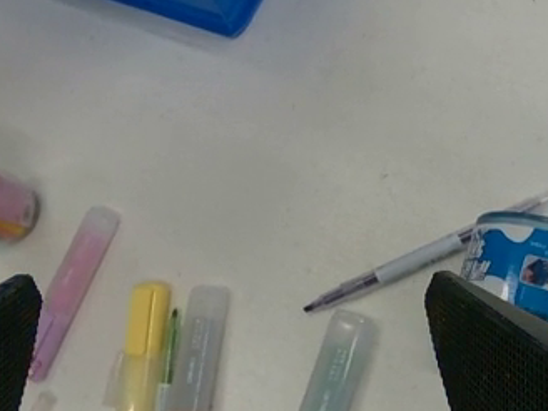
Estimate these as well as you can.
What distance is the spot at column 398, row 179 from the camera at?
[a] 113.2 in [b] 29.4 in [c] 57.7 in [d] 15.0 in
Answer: d
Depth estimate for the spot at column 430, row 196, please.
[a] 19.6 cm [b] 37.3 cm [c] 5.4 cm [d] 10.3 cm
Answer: b
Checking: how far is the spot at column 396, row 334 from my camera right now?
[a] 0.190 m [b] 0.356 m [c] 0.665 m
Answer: b
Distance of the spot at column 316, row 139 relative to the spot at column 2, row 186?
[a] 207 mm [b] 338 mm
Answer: a
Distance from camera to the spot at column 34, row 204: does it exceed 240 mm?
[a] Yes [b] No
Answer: a
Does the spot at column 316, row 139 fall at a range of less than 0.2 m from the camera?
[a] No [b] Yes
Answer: a
